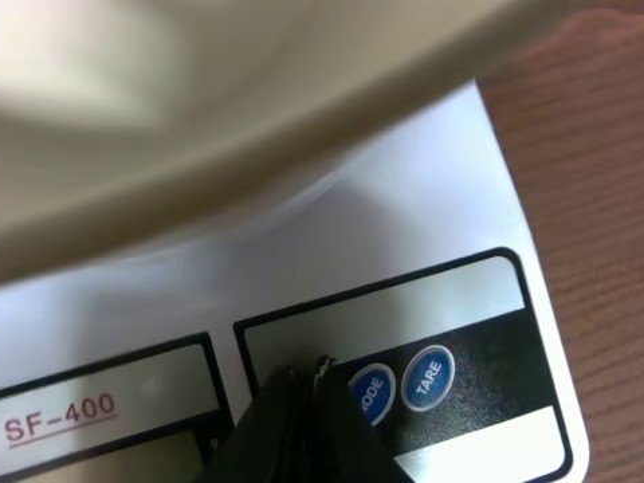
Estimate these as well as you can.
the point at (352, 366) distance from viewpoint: 9.6 centimeters
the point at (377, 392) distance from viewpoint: 9.7 centimeters
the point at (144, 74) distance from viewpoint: 9.7 centimeters
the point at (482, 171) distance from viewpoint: 10.4 centimeters
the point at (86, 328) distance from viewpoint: 9.0 centimeters
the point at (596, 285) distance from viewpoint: 12.4 centimeters
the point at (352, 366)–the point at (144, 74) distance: 8.1 centimeters
